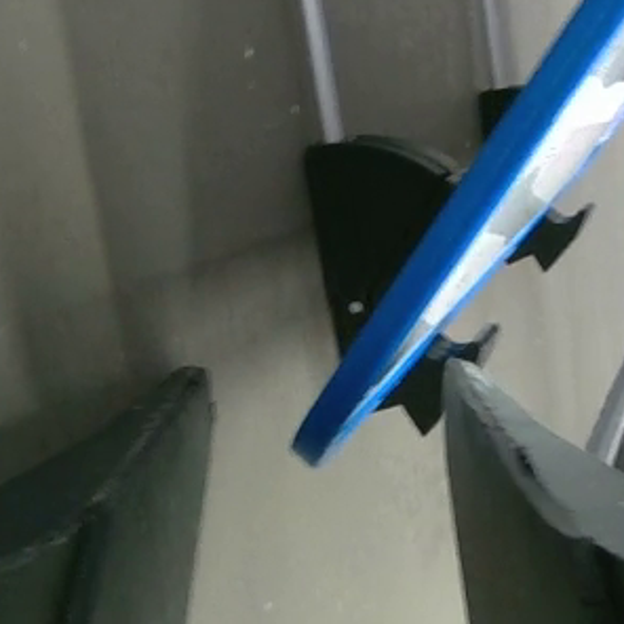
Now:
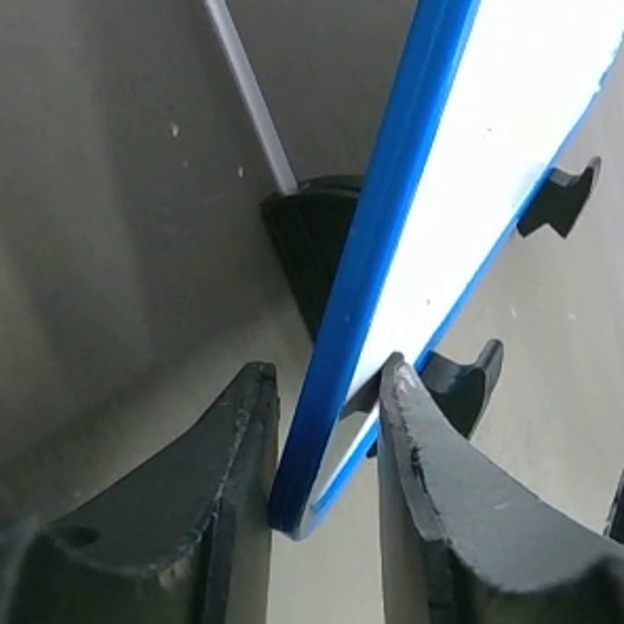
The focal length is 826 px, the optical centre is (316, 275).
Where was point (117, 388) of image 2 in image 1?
[163, 272]
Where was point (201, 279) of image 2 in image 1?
[247, 196]
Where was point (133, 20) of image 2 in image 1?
out of view
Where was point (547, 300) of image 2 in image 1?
[520, 321]
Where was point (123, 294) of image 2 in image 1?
[182, 186]
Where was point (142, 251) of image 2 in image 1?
[204, 153]
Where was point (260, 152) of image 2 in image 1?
[311, 98]
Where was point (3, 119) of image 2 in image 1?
out of view
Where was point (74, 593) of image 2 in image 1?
on the gripper
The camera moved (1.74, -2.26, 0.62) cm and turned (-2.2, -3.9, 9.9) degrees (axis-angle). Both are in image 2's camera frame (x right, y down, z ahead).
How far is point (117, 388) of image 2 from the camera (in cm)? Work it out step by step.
Match in image 1: (163, 272)
Lens distortion: small
Corrected for the turn = (163, 272) rotated by (2.2, 3.9, -9.9) degrees = (219, 262)
Parallax in y = 262 - 388 = -126 px
Pixels from centre = 262 - 275 = -13 px
Depth = (focal length * move down - pixels from centre * move ahead) / parallax = (826 * (-2.26) - (-13) * 0.62) / (-126) = (-1866.76 - (-8.06)) / (-126) = -1858.7 / (-126) = 14.8 cm
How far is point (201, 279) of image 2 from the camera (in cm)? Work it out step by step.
Match in image 1: (247, 196)
Lens distortion: small
Corrected for the turn = (247, 196) rotated by (2.2, 3.9, -9.9) degrees = (288, 173)
Parallax in y = 173 - 279 = -106 px
Pixels from centre = 173 - 275 = -102 px
Depth = (focal length * move down - pixels from centre * move ahead) / parallax = (826 * (-2.26) - (-102) * 0.62) / (-106) = (-1866.76 - (-63.24)) / (-106) = -1803.52 / (-106) = 17.0 cm
